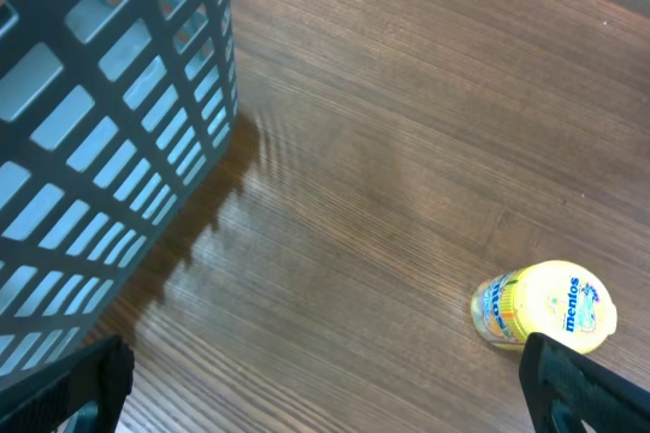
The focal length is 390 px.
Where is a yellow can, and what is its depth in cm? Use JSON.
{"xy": [549, 300], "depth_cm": 23.1}
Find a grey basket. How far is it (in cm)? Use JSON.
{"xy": [89, 95], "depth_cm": 15.0}
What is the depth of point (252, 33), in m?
0.388
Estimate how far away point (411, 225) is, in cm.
33.8
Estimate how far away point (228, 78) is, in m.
0.256
